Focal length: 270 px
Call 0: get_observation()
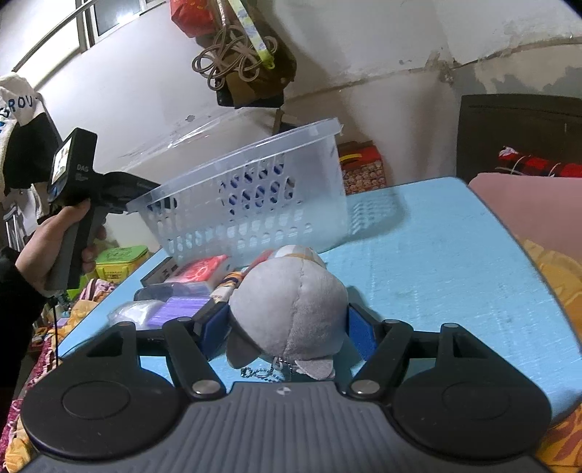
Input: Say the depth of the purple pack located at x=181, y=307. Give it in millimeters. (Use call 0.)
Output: 206
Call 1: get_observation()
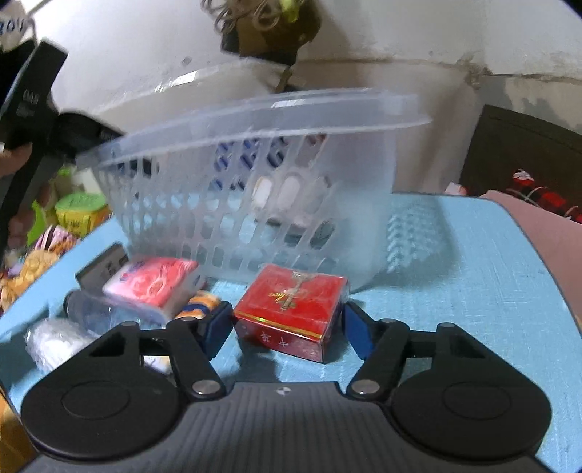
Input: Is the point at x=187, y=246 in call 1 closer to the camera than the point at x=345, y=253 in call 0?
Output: yes
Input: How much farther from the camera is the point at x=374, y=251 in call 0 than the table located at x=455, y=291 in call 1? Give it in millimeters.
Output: 91
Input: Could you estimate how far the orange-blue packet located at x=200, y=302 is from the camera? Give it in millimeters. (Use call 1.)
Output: 178
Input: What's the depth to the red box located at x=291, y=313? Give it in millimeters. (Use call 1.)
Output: 129
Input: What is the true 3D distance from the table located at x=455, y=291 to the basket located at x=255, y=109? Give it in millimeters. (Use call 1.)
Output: 179
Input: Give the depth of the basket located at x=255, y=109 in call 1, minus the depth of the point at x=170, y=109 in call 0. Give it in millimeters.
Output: -823
